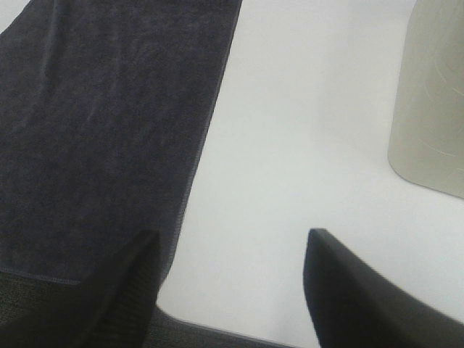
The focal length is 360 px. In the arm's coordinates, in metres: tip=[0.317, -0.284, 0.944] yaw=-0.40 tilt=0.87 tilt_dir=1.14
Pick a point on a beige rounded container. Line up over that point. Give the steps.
Beige rounded container: pixel (425, 150)
Spot straight below the gripper: (216, 321)
Gap right in the image ≈ 0.192 m
Gap up in the image ≈ 0.142 m
Image right, in the arm's axes = (cos(yaw), sin(yaw)) = (cos(-0.40), sin(-0.40)) = (0.921, -0.389)
Image up, in the arm's axes = (-sin(yaw), cos(yaw)) = (0.389, 0.921)
Move = gap right × image right + gap up × image up = 0.192 × (0.921, -0.389) + 0.142 × (0.389, 0.921) = (0.232, 0.056) m
Goal = tip + move = (0.317, -0.284) + (0.232, 0.056) = (0.549, -0.228) m
Length of the move = √(0.232² + 0.056²) = 0.239 m
Lined up before the move (within 0.02 m)? 0.239 ≥ 0.02, so no
